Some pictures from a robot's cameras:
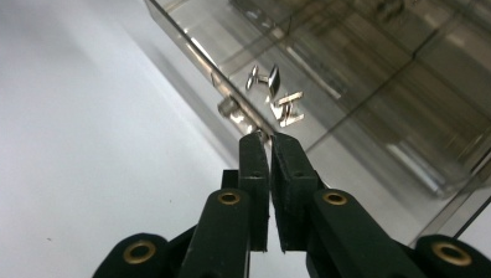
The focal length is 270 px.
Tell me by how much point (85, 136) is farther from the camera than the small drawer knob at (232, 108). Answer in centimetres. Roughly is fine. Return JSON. {"estimate_cm": 4}
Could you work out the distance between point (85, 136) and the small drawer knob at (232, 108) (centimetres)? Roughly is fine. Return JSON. {"estimate_cm": 11}
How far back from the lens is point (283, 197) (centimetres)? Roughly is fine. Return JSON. {"estimate_cm": 8}
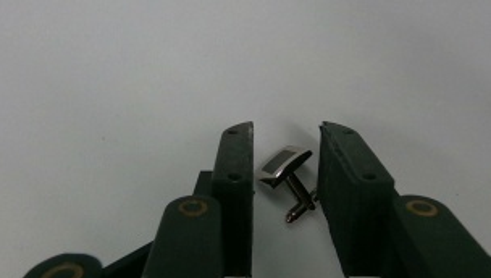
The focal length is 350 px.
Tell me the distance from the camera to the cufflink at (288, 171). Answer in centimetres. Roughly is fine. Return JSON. {"estimate_cm": 10}
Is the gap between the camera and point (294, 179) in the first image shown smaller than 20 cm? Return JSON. {"estimate": true}
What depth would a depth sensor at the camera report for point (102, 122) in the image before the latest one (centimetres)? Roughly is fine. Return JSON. {"estimate_cm": 19}
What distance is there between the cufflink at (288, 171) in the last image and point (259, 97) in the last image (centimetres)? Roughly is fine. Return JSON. {"estimate_cm": 3}
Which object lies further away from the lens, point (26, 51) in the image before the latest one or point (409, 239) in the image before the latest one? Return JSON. {"estimate": "point (26, 51) in the image before the latest one"}
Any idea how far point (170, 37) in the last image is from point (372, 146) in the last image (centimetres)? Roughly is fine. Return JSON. {"estimate_cm": 8}
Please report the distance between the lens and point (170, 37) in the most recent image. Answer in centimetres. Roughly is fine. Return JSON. {"estimate_cm": 12}
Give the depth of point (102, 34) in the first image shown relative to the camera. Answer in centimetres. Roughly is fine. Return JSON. {"estimate_cm": 22}
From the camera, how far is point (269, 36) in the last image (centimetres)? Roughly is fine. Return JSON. {"estimate_cm": 12}
